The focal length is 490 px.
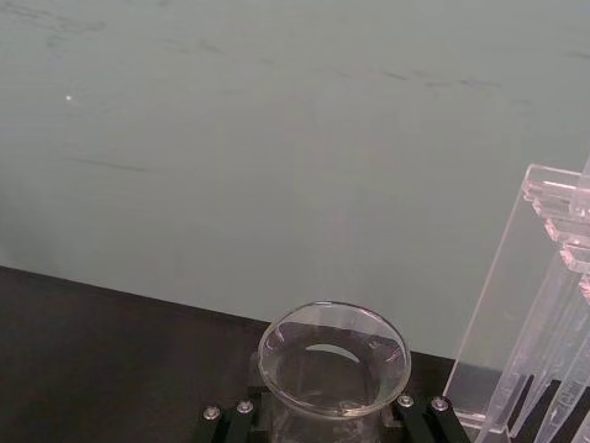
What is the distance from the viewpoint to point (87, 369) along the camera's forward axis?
33.7 centimetres

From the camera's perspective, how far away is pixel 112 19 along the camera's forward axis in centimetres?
57.0

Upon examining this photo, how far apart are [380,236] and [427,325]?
173mm

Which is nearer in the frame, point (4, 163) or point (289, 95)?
point (289, 95)

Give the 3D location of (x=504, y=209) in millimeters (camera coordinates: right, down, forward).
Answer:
(264, -16, 607)

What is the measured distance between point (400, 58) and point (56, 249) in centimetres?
58.7

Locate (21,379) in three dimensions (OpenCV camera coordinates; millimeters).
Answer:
(-179, 103, 323)

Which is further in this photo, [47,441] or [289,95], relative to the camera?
[289,95]

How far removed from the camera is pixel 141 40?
0.577m

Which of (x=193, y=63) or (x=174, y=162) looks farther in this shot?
(x=174, y=162)

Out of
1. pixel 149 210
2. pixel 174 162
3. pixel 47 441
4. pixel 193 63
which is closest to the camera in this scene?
pixel 47 441

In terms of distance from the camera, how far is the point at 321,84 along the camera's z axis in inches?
22.29

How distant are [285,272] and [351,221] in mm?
133

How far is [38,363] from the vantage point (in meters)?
0.335

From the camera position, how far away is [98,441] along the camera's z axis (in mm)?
292

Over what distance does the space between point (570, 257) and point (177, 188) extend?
0.560m

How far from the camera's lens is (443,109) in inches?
21.88

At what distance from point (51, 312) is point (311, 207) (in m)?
0.360

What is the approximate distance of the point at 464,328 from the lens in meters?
0.721

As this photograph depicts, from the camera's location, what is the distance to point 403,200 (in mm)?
626

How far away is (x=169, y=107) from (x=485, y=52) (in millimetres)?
382

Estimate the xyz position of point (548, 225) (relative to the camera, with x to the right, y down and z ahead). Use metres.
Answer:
(0.113, 0.002, 0.214)

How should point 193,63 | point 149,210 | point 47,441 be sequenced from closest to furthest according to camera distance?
1. point 47,441
2. point 193,63
3. point 149,210
